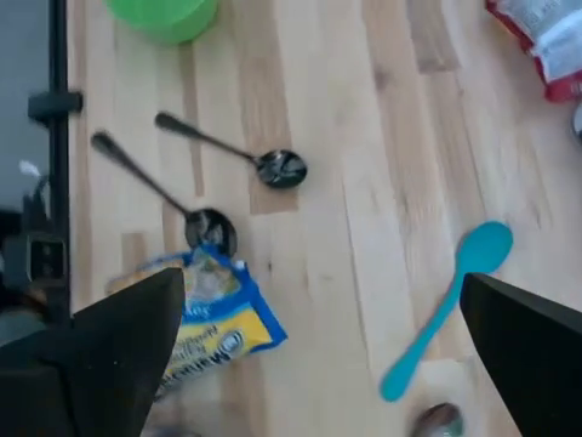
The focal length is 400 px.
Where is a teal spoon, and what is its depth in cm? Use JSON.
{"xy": [486, 243], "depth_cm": 33.5}
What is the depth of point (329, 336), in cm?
34.9
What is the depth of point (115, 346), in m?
0.072
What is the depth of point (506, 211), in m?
0.349
